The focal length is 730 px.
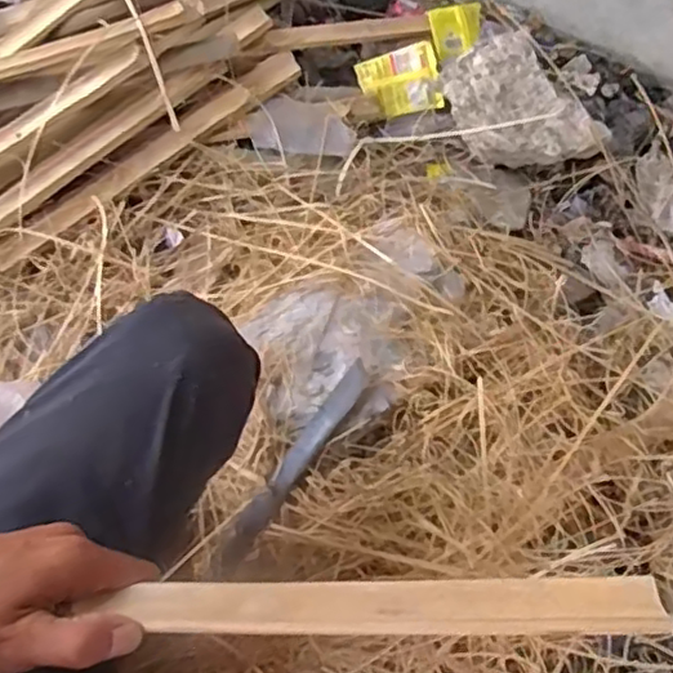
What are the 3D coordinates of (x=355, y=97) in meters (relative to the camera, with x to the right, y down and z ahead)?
(0.028, -0.356, 1.102)

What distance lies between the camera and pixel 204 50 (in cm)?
99.4

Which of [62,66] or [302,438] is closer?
[302,438]

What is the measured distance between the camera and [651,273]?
1046 millimetres

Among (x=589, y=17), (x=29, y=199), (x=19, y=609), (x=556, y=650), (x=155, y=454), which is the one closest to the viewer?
(x=19, y=609)

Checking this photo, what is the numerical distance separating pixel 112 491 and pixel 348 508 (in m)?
0.36

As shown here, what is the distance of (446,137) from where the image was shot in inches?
42.61

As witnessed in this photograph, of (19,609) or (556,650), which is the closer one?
(19,609)

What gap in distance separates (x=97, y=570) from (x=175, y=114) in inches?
30.00

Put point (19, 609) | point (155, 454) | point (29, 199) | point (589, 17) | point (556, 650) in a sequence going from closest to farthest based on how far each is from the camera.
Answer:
point (19, 609) → point (155, 454) → point (556, 650) → point (29, 199) → point (589, 17)

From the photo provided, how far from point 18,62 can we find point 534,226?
720 mm

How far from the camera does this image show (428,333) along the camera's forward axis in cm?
87.3

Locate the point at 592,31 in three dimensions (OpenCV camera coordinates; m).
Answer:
(0.387, -0.461, 1.113)

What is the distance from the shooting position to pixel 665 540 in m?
0.84

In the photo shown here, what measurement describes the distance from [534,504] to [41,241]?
0.68 m

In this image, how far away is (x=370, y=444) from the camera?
2.792 feet

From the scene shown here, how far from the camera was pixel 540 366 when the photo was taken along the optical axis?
0.85 metres

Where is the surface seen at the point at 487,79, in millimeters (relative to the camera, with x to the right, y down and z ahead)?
(216, -366, 1050)

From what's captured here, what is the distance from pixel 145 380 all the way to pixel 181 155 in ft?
1.98

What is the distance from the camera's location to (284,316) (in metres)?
0.89

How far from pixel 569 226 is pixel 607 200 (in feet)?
0.26

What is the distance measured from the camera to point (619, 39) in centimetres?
110.1

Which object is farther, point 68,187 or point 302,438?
point 68,187
